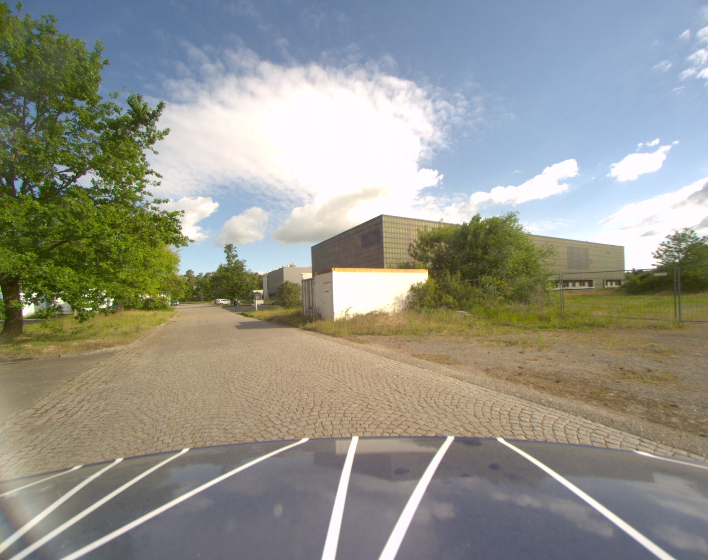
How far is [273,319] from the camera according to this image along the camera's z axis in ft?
61.3

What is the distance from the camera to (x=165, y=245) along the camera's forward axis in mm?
11398

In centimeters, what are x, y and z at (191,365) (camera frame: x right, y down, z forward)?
(-421, 224, 726)

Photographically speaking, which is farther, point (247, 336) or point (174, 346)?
point (247, 336)

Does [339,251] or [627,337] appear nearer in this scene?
[627,337]

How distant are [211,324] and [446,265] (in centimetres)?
1761

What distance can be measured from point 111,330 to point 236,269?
54.3m

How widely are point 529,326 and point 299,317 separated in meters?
12.4

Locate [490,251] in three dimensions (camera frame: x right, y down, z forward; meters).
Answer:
(8.84, -1.79, 18.34)

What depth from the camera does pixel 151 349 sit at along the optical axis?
1015cm

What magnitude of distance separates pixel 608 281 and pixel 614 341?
7076 cm

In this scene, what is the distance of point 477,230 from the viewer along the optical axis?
19.4 meters

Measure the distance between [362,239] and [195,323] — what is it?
22.3 metres

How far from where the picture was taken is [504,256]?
677 inches

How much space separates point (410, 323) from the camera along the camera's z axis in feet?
37.0

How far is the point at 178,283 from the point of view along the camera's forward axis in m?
34.1

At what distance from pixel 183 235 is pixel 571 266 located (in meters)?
62.3

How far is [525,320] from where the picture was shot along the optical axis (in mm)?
11695

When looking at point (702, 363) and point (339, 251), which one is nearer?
point (702, 363)

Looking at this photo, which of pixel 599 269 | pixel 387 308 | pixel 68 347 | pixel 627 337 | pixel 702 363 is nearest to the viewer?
pixel 702 363

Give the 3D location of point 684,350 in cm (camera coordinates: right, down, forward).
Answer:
(798, 169, 666)

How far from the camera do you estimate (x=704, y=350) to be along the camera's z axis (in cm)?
654

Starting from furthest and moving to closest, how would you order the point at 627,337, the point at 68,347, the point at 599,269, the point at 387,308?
1. the point at 599,269
2. the point at 387,308
3. the point at 68,347
4. the point at 627,337
